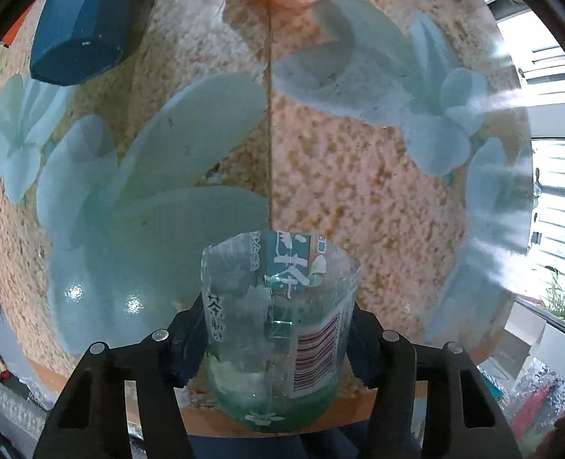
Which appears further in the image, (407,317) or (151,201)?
(407,317)

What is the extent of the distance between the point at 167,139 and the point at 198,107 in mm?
23

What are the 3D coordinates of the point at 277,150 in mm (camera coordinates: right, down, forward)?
(-2, -39, 111)

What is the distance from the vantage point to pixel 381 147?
11.8cm

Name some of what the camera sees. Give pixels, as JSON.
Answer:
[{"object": "clear plastic cup", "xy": [276, 327]}]

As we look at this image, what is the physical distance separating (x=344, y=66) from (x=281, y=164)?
0.234 feet

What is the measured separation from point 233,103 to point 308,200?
64 millimetres

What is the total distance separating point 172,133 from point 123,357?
0.105m

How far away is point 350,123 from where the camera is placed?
113mm

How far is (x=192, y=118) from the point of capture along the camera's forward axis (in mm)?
102

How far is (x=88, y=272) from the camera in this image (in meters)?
0.108

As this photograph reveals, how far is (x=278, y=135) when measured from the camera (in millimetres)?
110

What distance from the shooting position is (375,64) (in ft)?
0.351

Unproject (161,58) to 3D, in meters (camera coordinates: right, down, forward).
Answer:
(-0.068, -0.097, 0.091)

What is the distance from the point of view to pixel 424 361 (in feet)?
0.202

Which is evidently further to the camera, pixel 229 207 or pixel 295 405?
pixel 229 207

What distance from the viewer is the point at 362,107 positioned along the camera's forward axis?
112 mm

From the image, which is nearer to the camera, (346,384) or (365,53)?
(365,53)
